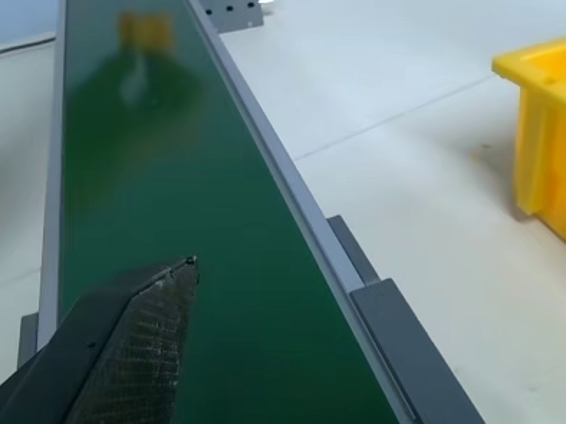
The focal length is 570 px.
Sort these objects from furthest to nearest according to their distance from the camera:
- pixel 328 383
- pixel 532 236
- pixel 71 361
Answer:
pixel 532 236
pixel 328 383
pixel 71 361

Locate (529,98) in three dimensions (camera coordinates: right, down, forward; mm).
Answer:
(105, -49, 235)

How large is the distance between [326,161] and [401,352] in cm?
21.5

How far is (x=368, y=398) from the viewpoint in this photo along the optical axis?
13.0 cm

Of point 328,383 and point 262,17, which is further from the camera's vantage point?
point 262,17

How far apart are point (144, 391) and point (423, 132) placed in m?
0.299

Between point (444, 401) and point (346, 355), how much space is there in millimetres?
28

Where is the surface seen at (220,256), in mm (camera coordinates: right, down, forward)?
(-19, 14, 176)

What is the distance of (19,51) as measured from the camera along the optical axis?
1.929ft

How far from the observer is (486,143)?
0.329 metres

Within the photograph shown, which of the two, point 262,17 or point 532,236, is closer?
point 532,236

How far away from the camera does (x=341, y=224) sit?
7.49 inches

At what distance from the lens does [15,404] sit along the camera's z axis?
6.3 cm

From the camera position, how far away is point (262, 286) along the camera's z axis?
0.163 meters

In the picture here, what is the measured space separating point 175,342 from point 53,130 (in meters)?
0.196

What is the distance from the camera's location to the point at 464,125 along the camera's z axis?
0.348m

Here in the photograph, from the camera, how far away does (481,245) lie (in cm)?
26.0

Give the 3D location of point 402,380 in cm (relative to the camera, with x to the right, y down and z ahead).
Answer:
(2.7, 3.9, 12.7)

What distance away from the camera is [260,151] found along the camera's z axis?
0.725 feet

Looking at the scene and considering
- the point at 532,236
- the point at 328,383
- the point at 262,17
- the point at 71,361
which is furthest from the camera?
the point at 262,17

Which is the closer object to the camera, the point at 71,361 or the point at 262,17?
the point at 71,361

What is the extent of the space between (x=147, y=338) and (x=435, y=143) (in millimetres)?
285

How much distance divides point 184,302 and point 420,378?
0.193 feet
